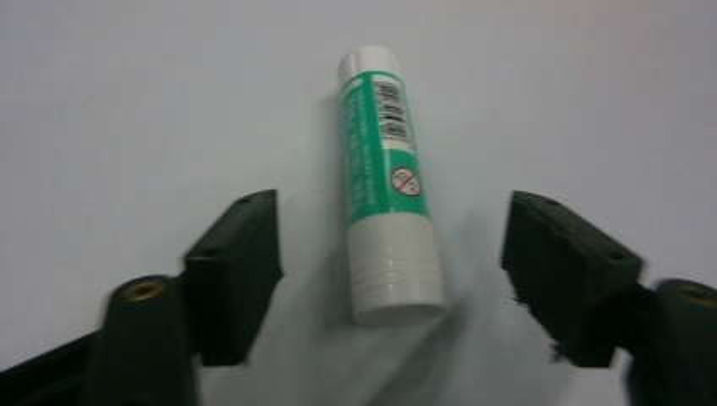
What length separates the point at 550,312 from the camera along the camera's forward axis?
0.248 ft

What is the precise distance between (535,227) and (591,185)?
2.99 inches

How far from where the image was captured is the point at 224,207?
0.130 meters

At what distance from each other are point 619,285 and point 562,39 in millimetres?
159

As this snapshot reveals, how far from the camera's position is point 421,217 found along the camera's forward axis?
0.105 metres

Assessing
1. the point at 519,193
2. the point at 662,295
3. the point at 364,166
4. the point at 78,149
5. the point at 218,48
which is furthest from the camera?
the point at 218,48

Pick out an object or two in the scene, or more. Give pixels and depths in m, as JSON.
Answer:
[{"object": "glue stick", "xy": [389, 195], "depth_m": 0.105}]

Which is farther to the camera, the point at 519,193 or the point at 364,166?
the point at 364,166

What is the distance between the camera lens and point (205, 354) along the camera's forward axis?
0.071 m

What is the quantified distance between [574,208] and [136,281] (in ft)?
0.448

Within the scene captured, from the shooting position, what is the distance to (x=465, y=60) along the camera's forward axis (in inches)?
6.71

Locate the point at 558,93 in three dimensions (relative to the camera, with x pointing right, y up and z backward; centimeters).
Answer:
(8.9, 4.8, -16.1)

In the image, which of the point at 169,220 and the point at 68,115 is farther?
the point at 68,115

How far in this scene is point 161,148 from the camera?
142 millimetres

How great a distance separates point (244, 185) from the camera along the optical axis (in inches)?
5.29

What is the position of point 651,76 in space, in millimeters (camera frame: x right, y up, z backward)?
(136, 58, -168)

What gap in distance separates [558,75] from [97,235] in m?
0.198

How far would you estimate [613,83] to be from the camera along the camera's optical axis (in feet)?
0.542
